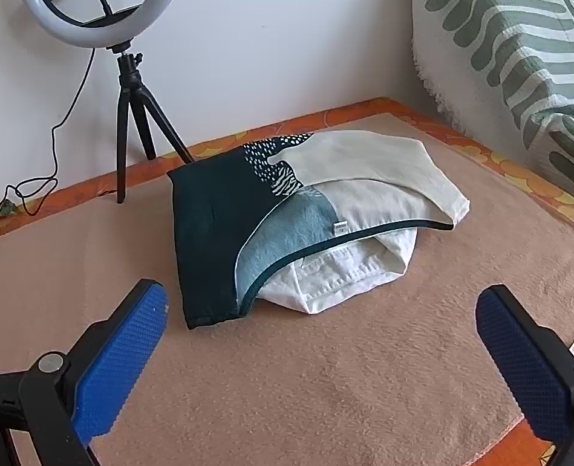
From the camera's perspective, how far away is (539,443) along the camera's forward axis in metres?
0.184

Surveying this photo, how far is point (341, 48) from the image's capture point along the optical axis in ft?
2.030

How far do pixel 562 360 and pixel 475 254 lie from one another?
0.977 feet

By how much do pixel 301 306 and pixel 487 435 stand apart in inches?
7.12

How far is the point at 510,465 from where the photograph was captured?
0.179 metres

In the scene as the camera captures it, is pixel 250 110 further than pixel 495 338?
Yes

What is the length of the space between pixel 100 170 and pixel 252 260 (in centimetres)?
41.8

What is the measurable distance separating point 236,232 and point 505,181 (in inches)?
13.62

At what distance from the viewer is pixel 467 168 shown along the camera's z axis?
45.7cm

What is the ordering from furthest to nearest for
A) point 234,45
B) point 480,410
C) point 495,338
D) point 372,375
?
point 234,45 → point 372,375 → point 480,410 → point 495,338

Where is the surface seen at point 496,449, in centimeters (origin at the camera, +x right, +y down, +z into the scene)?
(13.5, 15.5, 19.1)

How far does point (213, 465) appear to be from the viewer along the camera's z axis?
218 millimetres

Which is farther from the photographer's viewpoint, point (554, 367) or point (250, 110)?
point (250, 110)

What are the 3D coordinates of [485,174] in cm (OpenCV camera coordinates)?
(26.4, -7.2, 43.9)

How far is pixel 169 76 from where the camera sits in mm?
543

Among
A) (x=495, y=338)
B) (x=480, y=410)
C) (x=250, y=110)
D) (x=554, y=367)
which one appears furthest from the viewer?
(x=250, y=110)

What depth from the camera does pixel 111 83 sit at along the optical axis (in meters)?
0.509

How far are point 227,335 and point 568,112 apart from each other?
0.574 metres

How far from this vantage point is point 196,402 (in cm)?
25.8

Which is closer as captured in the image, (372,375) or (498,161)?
(372,375)

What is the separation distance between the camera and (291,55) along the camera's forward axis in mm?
597

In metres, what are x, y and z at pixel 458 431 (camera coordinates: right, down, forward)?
(0.112, 0.142, 0.210)

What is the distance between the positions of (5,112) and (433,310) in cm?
65.6
